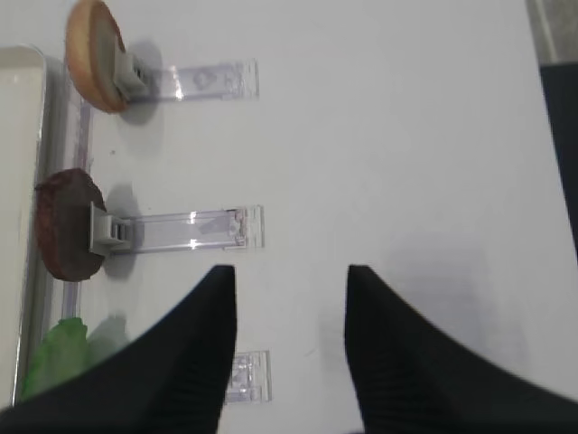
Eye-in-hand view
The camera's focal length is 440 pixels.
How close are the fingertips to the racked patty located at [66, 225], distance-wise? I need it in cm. 26.4
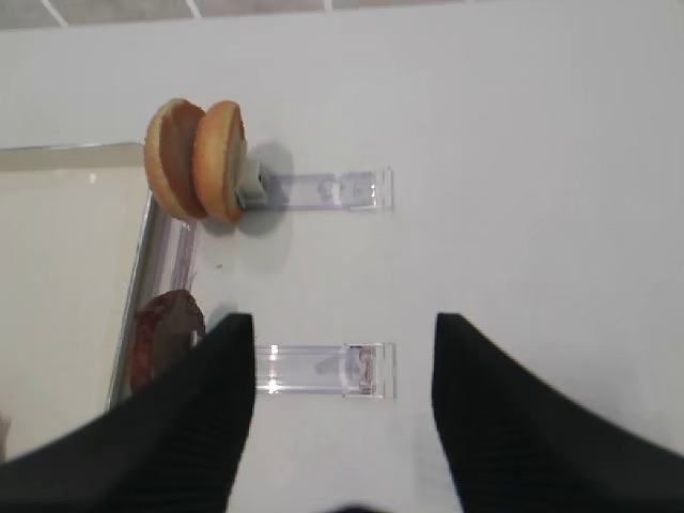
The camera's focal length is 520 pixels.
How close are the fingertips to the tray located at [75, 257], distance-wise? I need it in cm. 38.8
